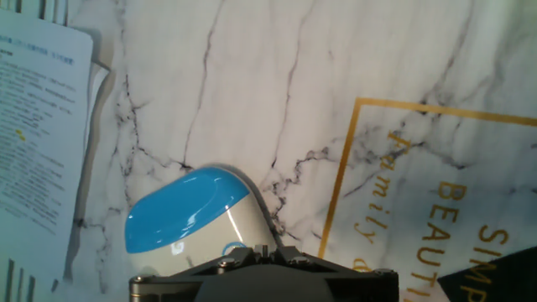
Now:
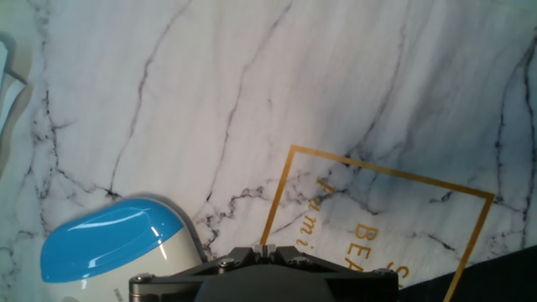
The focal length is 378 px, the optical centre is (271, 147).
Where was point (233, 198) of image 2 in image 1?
[298, 162]
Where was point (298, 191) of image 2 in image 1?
[367, 149]
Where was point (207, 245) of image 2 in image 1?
[275, 213]
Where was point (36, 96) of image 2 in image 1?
[118, 81]
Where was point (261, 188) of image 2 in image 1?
[326, 149]
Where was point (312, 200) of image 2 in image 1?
[384, 157]
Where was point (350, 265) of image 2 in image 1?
[433, 231]
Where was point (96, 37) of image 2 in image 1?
[165, 17]
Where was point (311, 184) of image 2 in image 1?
[382, 140]
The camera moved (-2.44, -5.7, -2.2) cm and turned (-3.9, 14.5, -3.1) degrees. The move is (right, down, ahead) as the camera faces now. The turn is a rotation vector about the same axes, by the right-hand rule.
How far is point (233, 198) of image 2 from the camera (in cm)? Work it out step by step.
Same point in image 1: (298, 162)
Lens distortion: small
Without the rotation = (298, 162) rotated by (3.9, -14.5, 3.1) degrees = (201, 135)
Disparity in y = 135 - 198 = -63 px
Pixels from centre = 135 - 147 = -12 px
Depth = (focal length * move down - pixels from centre * move ahead) / disparity = (378 * (-5.7) - (-12) * (-2.2)) / (-63) = (-2154.6 - 26.4) / (-63) = -2181 / (-63) = 34.6 cm
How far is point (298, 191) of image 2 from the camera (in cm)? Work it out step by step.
Same point in image 1: (367, 149)
Lens distortion: small
Without the rotation = (367, 149) rotated by (3.9, -14.5, 3.1) degrees = (270, 126)
Disparity in y = 126 - 191 = -65 px
Pixels from centre = 126 - 147 = -21 px
Depth = (focal length * move down - pixels from centre * move ahead) / disparity = (378 * (-5.7) - (-21) * (-2.2)) / (-65) = (-2154.6 - 46.2) / (-65) = -2200.8 / (-65) = 33.9 cm
